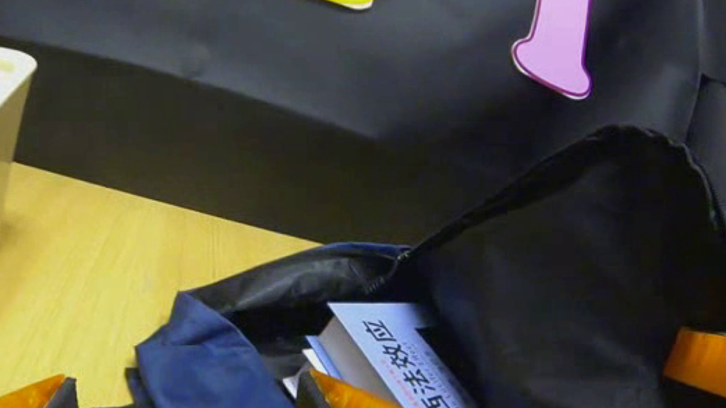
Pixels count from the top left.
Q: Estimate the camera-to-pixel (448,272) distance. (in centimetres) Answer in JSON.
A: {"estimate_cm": 31.6}
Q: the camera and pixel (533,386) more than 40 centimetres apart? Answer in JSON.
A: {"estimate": false}
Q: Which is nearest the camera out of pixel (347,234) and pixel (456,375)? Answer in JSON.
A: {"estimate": "pixel (456,375)"}
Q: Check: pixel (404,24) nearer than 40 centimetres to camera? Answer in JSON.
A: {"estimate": false}
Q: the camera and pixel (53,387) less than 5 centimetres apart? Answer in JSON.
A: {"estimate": false}
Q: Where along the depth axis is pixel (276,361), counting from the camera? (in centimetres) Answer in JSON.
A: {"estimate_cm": 28.4}
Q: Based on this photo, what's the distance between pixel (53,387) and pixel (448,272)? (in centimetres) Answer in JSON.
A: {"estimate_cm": 26.5}
